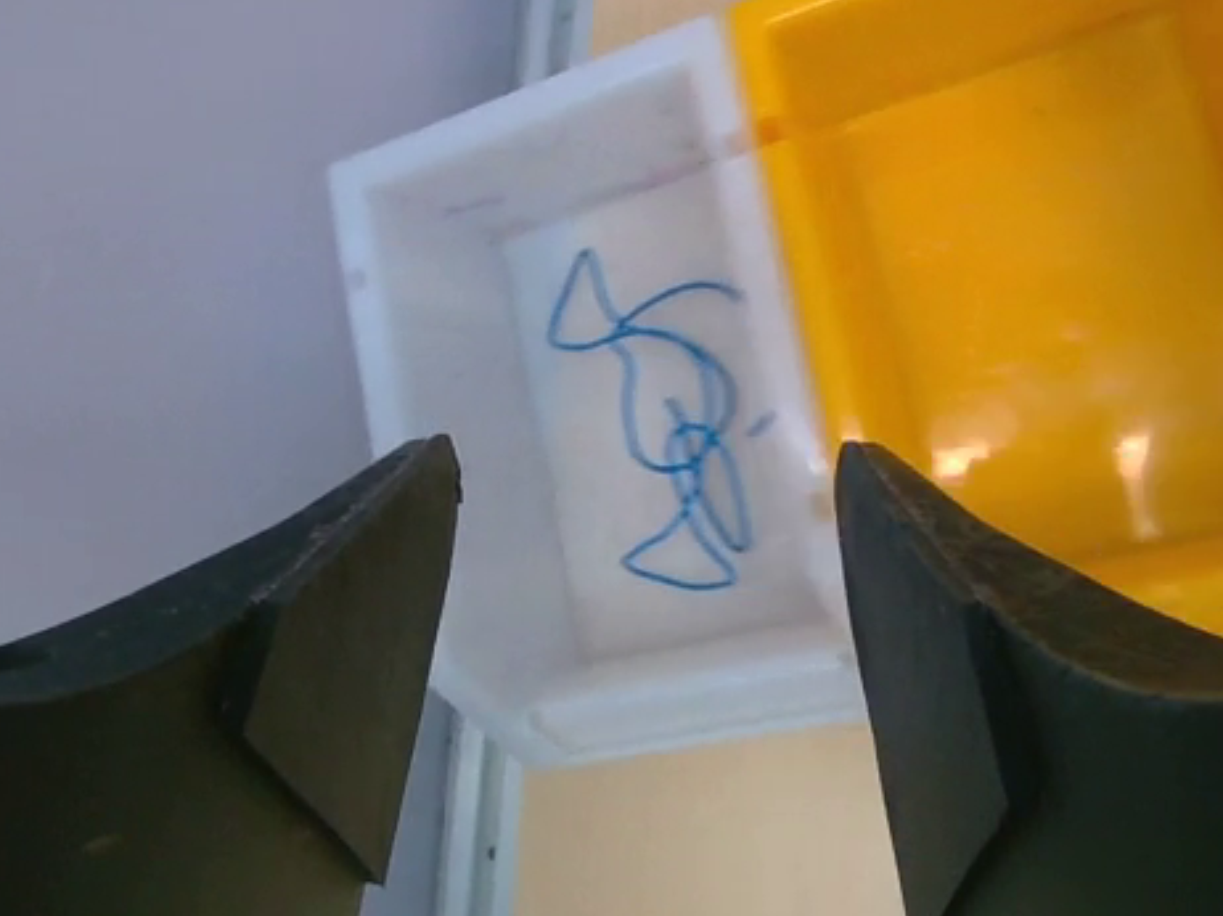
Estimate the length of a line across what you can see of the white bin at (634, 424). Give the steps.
True span: about 18.5 cm
Edge pixels: (515, 93), (670, 744)
Span in the image = sqrt((670 - 515)^2 + (744 - 93)^2) = 669 px
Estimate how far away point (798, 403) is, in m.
0.240
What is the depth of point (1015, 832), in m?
0.069
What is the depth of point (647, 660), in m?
0.292
